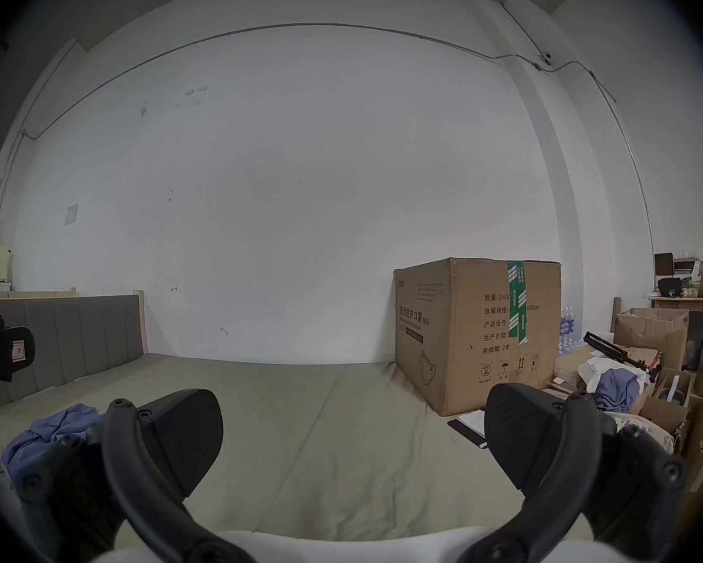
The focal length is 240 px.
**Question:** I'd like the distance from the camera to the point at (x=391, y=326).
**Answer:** 49.1 in

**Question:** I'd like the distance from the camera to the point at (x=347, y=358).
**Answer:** 47.9 in

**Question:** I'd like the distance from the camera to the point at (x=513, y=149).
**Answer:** 55.0 in

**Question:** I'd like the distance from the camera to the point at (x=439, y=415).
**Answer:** 25.0 in

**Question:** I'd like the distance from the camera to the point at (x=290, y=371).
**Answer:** 41.5 in

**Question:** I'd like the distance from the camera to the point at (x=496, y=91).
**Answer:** 55.8 in

